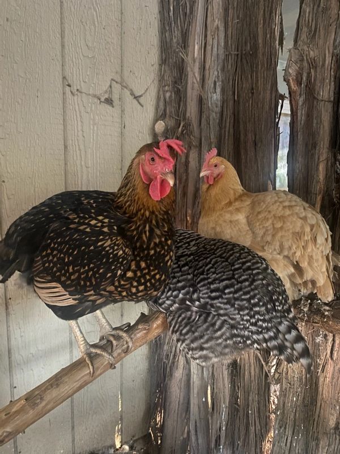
- depth reading for the barred black and white hen near (228, 303): 0.699 m
- 3D distance between the spot at (232, 119) and the barred black and white hen near (228, 303): 0.425 m
- 3D dist the spot at (92, 129) to the spot at (1, 368): 0.454 m
